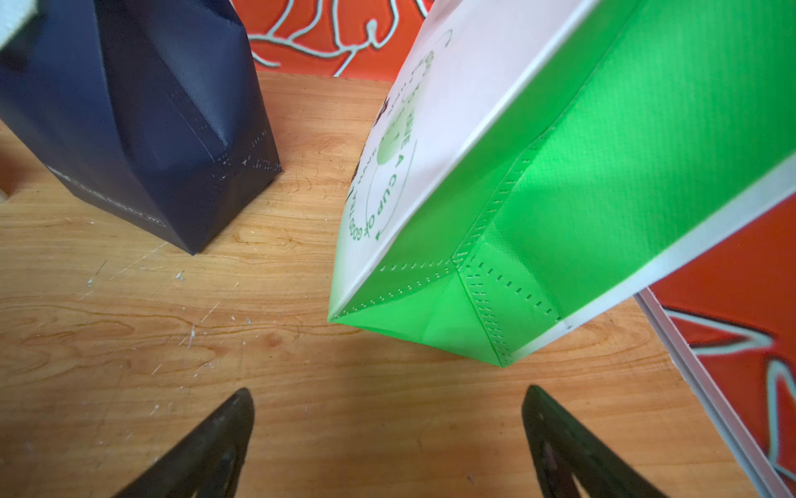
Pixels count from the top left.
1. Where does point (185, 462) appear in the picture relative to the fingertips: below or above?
below
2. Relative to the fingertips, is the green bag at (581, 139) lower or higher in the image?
higher
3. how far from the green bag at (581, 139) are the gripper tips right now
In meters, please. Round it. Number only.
0.10
